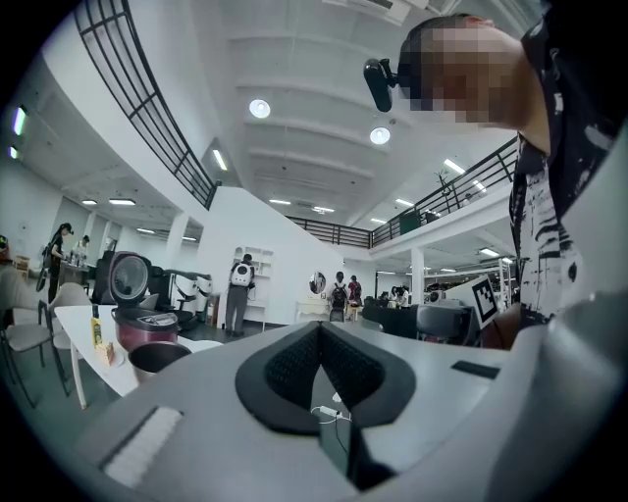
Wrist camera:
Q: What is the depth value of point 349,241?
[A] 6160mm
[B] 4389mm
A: A
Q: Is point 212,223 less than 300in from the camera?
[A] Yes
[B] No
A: A
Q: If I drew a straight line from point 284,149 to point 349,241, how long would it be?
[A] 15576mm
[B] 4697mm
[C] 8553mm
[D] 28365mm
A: B
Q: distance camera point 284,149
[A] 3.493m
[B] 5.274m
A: B
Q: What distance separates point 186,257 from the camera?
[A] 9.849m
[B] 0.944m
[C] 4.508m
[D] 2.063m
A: C
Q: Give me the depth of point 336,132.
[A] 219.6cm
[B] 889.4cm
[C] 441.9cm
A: C
